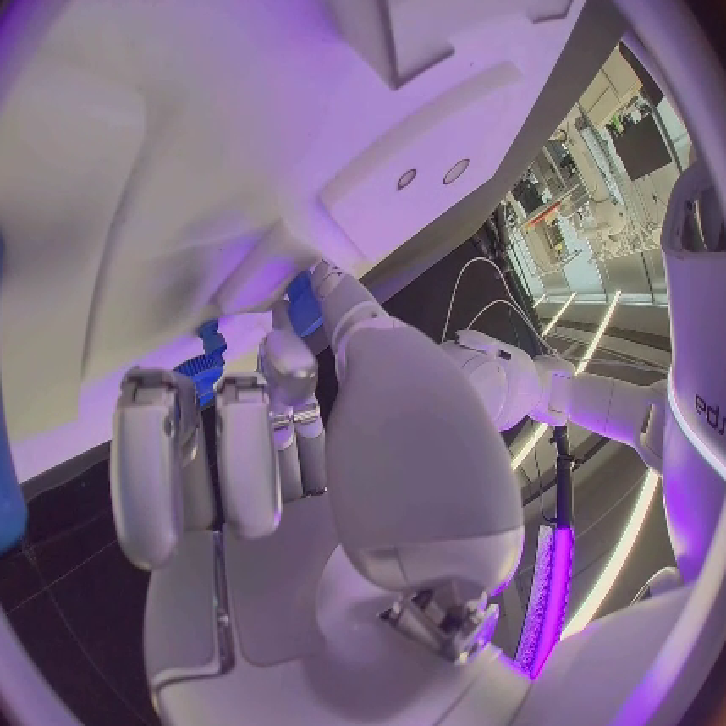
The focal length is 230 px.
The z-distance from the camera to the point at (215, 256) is 7.8 cm.
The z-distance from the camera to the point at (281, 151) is 5.9 cm.
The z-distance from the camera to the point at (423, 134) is 8.1 cm.
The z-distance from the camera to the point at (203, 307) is 10.0 cm.
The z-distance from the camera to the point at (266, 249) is 9.2 cm.
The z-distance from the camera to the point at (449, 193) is 16.2 cm.
